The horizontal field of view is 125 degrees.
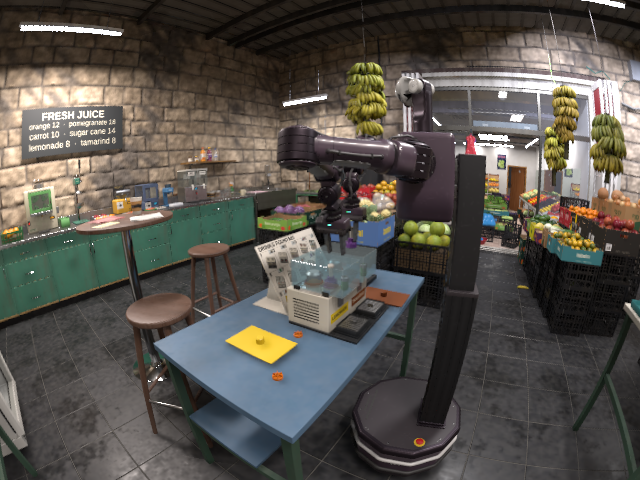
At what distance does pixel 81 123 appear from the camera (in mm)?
2718

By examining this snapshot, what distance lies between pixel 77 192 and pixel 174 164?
69.71 inches

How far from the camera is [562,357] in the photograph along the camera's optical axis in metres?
1.607

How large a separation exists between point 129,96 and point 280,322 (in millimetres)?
4138

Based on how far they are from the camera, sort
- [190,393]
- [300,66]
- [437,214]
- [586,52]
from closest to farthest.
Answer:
[437,214]
[190,393]
[586,52]
[300,66]

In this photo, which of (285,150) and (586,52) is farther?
(586,52)

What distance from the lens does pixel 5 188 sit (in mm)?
2000

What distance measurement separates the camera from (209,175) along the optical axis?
15.718ft

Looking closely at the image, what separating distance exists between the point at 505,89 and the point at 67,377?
20.927ft

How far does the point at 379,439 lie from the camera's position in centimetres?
100.3

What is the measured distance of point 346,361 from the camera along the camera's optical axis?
0.847 metres

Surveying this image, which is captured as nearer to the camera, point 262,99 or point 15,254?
point 15,254

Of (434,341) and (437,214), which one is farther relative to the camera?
(434,341)

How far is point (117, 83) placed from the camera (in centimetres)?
303.2

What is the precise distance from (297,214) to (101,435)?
2864 millimetres

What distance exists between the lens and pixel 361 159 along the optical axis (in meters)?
0.643

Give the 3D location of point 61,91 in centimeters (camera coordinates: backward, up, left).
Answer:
(-237.1, 190.9, 332.3)

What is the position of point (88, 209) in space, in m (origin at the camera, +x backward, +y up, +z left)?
(-3.066, 0.409, 3.107)

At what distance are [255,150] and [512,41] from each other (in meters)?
5.233

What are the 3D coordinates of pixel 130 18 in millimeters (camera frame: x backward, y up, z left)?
(-2839, 3317, 2838)

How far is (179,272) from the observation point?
3702mm

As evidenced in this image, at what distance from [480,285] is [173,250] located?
399.4 centimetres

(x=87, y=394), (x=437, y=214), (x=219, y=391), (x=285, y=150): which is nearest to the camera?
(x=285, y=150)
